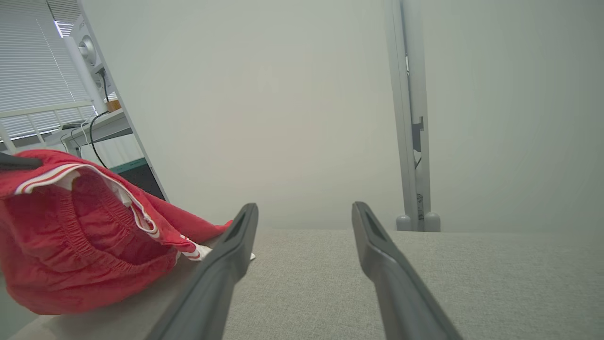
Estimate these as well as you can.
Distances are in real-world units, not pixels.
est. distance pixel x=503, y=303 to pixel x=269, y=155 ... 25.0in.
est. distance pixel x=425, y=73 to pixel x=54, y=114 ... 107.4in.
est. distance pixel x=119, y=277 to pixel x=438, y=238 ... 17.6in.
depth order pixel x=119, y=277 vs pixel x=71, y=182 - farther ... Pixel x=119, y=277.
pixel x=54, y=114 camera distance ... 72.8in.
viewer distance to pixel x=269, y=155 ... 28.8in.
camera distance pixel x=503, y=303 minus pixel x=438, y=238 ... -5.1in.
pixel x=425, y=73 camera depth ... 20.2in.
